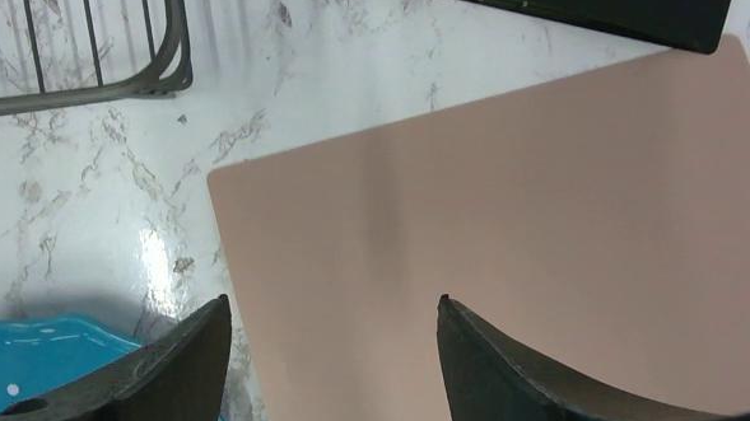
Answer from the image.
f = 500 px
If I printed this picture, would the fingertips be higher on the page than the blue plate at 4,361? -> Yes.
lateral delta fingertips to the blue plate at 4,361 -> 187 mm left, approximately.
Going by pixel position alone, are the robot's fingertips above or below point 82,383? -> In the 2D image, the robot's fingertips are above point 82,383.
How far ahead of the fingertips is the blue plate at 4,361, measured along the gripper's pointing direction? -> Approx. 49 mm.
